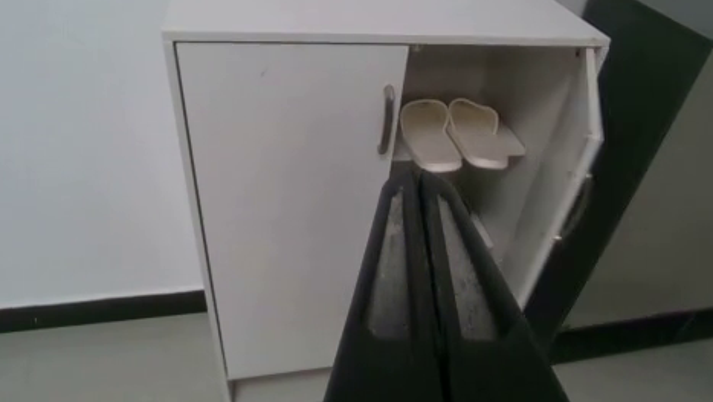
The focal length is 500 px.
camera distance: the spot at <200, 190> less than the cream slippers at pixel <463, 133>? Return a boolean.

True

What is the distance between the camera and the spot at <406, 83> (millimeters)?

It's about 926 mm away.

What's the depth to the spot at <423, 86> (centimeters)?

Approximately 93.6 cm.

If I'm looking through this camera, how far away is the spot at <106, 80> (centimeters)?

The camera is 82.3 cm from the spot at <106, 80>.

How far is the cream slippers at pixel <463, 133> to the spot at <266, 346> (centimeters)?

Best guess: 49.4 cm.

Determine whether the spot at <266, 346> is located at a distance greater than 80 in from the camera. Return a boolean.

False

